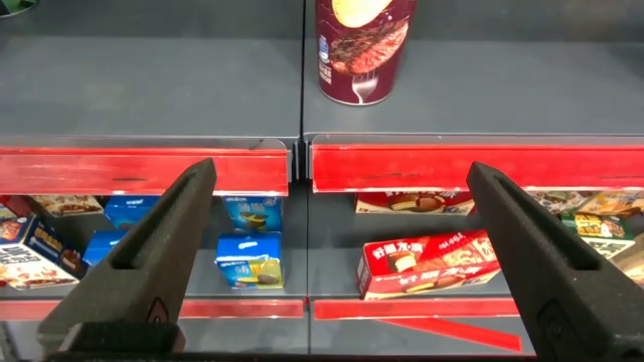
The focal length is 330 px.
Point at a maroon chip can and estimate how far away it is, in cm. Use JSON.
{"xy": [363, 45], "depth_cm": 25.3}
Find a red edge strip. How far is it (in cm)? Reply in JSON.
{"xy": [433, 164], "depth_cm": 29.2}
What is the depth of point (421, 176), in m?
0.299
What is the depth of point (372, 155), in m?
0.283
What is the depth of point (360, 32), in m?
0.244
